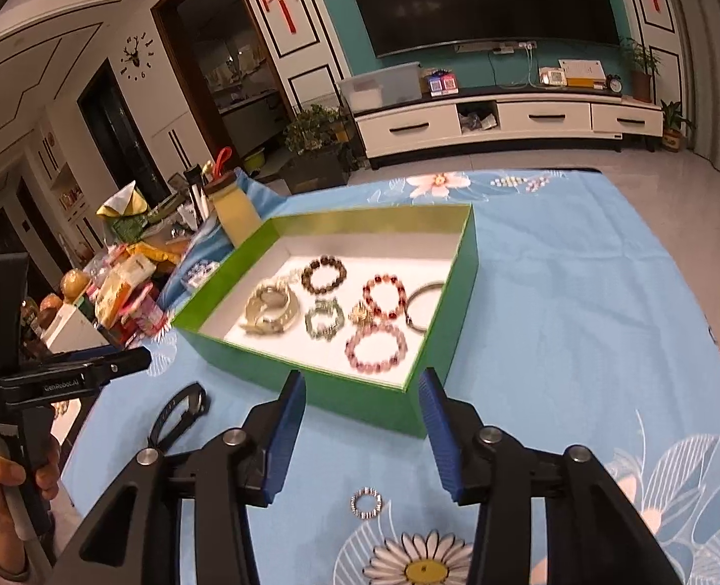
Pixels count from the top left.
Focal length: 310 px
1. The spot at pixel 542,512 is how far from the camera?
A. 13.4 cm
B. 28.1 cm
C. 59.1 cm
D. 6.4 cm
A. 13.4 cm
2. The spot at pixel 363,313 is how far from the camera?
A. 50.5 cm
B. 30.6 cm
B. 30.6 cm
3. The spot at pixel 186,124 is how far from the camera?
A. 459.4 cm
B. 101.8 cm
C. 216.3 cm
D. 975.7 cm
C. 216.3 cm
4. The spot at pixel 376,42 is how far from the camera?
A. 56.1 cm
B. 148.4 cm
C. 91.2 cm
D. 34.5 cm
B. 148.4 cm
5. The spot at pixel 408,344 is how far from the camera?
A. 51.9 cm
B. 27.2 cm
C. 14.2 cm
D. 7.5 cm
B. 27.2 cm
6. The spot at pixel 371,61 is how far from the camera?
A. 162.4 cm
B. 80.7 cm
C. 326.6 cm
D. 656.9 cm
A. 162.4 cm
